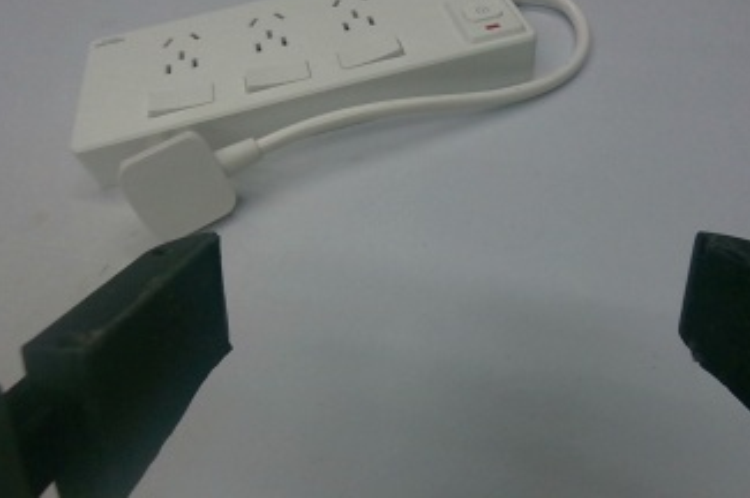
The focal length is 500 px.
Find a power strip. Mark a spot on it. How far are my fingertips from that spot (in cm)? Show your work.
Where the fingertips would meet: pixel (445, 250), depth ≈ 11.2 cm
Power strip: pixel (414, 31), depth ≈ 24.0 cm
Ahead = object depth − fingertip depth = 24.0 − 11.2 = 12.8 cm
Right of the fingertips ≈ -0.5 cm
Down from the fingertips ≈ -9.7 cm
Total distance = √(ahead² + right² + down²) = √(12.8² + (-0.5)² + (-9.7)²) = 16.1 cm
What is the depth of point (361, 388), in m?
0.17
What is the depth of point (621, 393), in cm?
15.7
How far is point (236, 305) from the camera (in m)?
0.19
